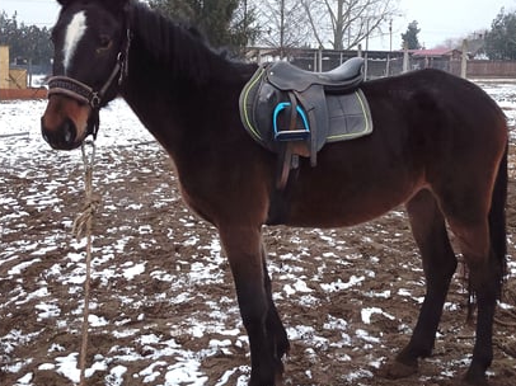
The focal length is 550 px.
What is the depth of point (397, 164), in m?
2.119
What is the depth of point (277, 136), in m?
1.975
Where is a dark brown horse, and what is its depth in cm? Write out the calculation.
Position in the image: (240, 174)
Opposite edges: (54, 45), (503, 266)
Span in pixels = sqrt((503 - 54)**2 + (266 - 45)**2) = 500 px
Actual span ~ 188.0 cm
Distance = focal length * actual span / span in pixels = 550 * 188.0 / 500 = 206.8 cm
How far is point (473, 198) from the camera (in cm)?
212.8
